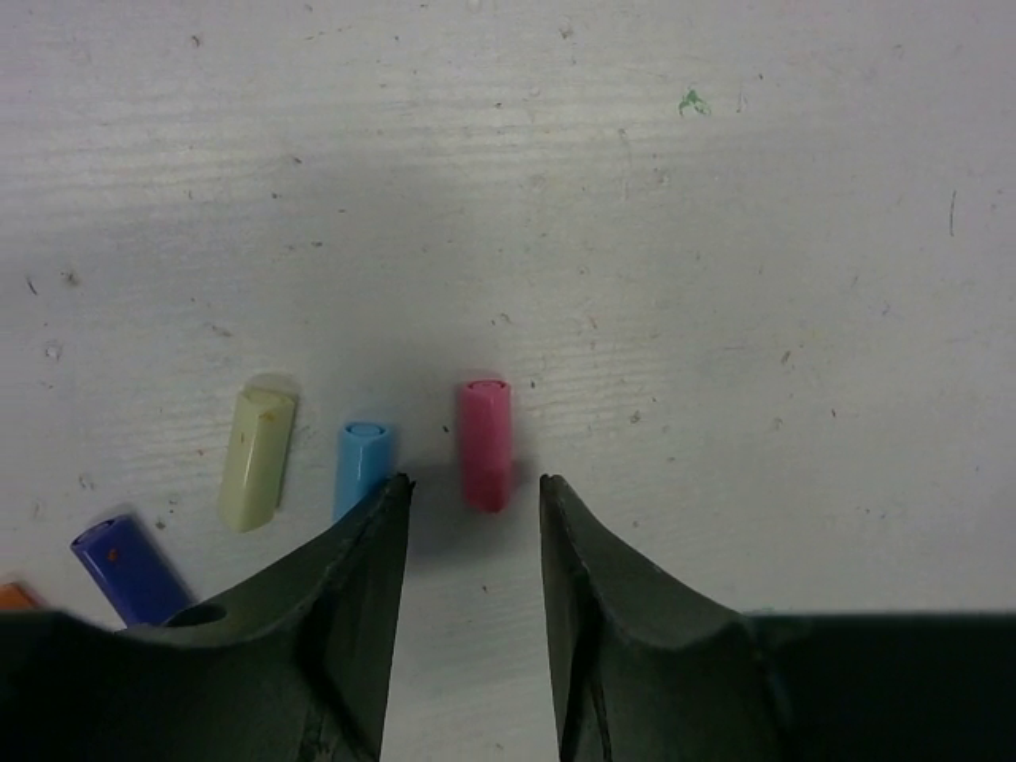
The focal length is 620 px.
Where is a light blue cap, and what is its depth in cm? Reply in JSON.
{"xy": [362, 464], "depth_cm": 14.3}
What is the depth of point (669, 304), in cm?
15.4
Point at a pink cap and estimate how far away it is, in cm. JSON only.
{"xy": [484, 442], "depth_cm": 14.9}
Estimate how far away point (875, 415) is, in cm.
17.5
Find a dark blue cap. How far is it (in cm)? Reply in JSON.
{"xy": [127, 569], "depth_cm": 14.0}
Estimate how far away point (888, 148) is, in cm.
15.5
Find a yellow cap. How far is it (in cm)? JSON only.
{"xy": [257, 457], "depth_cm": 13.8}
